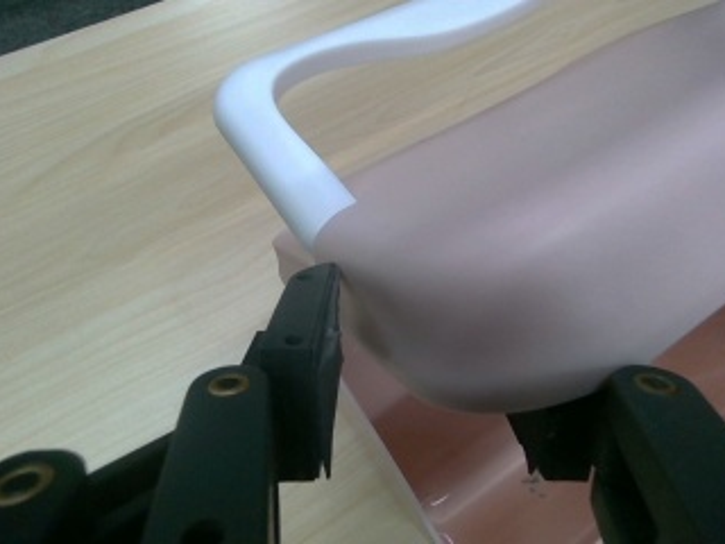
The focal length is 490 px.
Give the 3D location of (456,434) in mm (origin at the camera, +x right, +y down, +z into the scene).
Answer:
(61, 106, 320)

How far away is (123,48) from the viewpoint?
383 millimetres

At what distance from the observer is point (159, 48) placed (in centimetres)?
38.6

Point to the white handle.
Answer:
[277, 125]

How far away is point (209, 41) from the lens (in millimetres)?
393

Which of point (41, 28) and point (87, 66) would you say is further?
point (41, 28)

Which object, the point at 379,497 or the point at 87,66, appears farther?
the point at 87,66

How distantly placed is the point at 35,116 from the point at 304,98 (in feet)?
0.65

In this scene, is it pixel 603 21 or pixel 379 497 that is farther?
pixel 603 21

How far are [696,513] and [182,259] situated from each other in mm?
332

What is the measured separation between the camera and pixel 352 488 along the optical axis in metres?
0.31

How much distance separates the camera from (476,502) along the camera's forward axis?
310 millimetres

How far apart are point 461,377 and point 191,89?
1.199 feet

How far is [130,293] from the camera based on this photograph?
328 mm

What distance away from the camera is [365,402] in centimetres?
31.9

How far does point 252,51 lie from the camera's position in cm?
39.5

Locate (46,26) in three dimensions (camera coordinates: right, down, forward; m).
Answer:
(-0.704, -0.548, 1.094)

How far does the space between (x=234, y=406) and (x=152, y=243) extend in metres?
0.30
